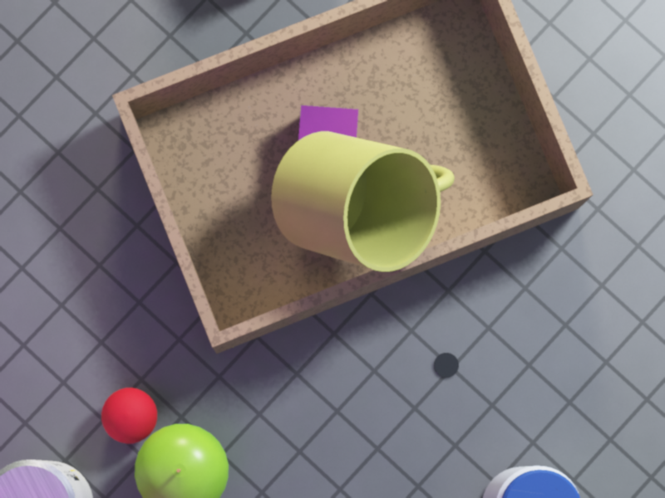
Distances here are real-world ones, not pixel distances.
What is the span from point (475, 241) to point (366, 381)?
0.145m

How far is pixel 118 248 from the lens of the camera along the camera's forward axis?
1.505 meters

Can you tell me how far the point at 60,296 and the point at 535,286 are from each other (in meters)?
0.364

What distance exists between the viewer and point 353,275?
4.931 ft

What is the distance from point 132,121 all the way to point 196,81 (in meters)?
0.062

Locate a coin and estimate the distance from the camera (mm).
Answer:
(445, 364), 1497 mm

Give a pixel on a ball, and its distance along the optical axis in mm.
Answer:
(129, 415), 1449 mm

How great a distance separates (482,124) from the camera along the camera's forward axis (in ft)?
4.981

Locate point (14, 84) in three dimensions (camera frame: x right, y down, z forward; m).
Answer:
(-0.246, -0.128, 1.519)

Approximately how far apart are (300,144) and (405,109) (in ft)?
0.412

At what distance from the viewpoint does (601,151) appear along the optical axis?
1520 mm

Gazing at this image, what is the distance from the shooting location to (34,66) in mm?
1520

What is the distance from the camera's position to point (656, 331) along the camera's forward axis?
150.5cm

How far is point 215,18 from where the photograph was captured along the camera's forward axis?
60.13 inches

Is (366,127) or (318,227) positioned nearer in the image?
(318,227)

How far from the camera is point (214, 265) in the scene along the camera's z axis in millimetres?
1502

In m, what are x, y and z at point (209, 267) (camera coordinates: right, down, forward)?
(-0.094, 0.014, 1.502)
